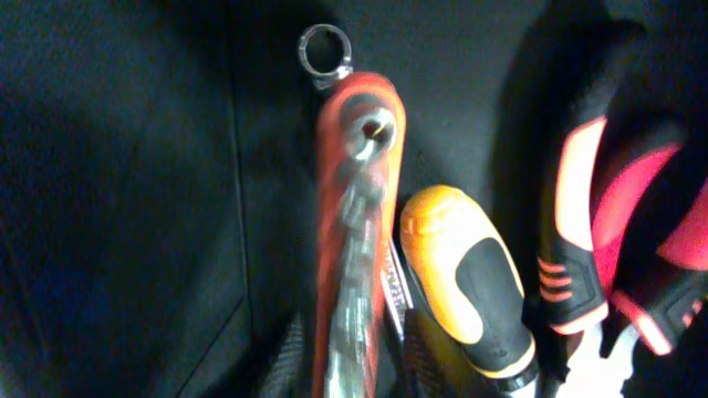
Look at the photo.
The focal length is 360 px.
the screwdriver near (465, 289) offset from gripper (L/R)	3.2 cm to the right.
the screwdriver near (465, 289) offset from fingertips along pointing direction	0.9 cm.
